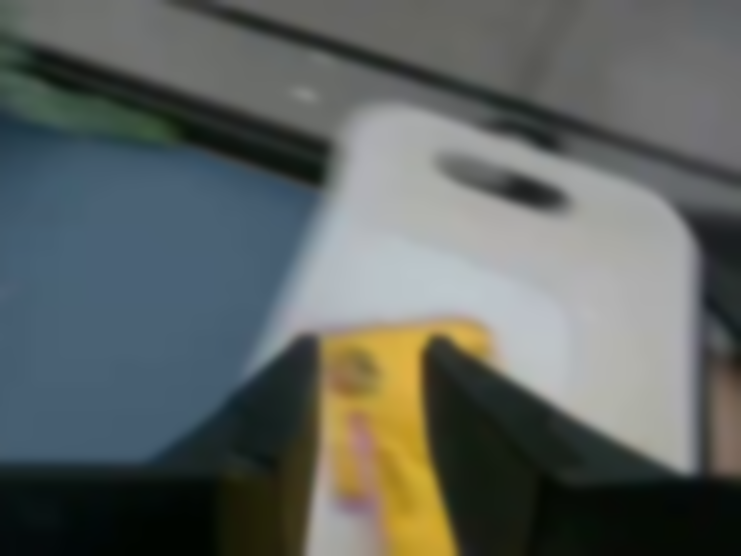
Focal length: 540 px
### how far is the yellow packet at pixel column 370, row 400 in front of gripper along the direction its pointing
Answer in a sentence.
The remaining forward travel before the fingers are even with the yellow packet at pixel column 370, row 400 is 9.0 centimetres.

